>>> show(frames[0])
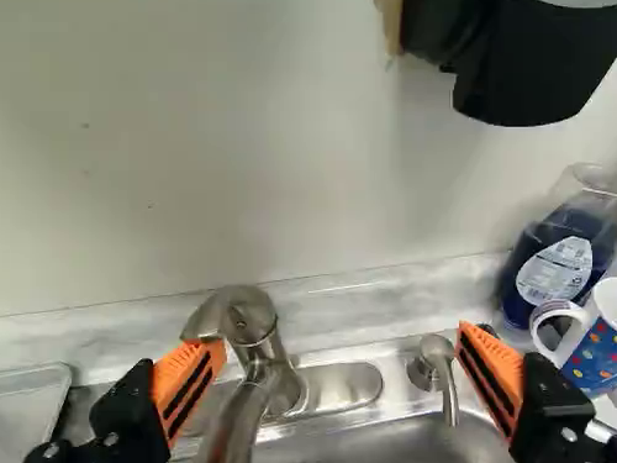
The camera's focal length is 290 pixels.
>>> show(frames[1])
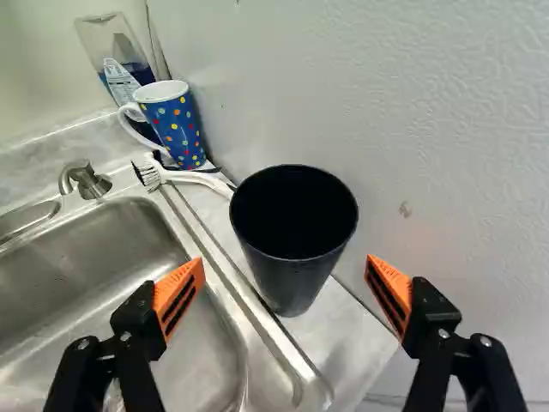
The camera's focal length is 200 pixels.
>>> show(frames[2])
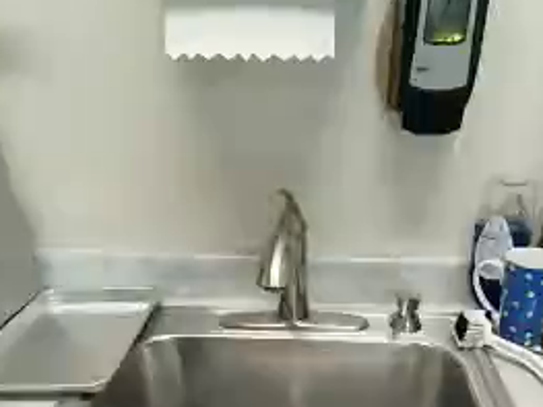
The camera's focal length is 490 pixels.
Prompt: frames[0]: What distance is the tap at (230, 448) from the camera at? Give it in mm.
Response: 154

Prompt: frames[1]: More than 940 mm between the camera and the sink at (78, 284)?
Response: No

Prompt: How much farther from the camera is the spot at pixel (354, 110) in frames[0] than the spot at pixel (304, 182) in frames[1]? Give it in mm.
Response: 85

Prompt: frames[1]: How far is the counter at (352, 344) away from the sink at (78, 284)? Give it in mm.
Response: 519

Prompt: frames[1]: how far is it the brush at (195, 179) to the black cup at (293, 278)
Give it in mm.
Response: 318

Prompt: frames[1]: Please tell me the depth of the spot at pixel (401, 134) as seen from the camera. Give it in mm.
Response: 122

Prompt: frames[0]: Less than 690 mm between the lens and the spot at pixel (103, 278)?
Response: Yes

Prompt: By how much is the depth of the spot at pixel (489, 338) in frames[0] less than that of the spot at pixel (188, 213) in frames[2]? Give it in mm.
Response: 785

